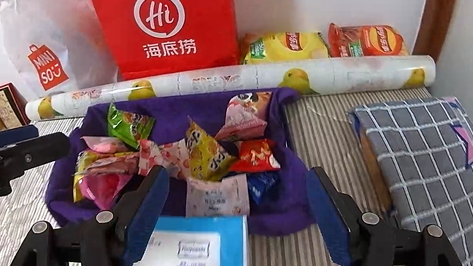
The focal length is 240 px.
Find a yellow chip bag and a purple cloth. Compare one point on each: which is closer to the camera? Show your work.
Yellow chip bag: at (210, 161), depth: about 27.4 cm
Purple cloth: at (283, 214), depth: about 22.0 cm
Comparison: 22.0 < 27.4
Answer: purple cloth
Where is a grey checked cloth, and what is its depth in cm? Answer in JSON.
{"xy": [424, 178], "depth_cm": 22.0}
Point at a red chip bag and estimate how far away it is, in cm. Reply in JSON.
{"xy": [257, 157], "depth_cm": 26.6}
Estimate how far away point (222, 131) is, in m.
0.307
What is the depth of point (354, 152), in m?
0.305
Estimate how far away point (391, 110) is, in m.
0.304
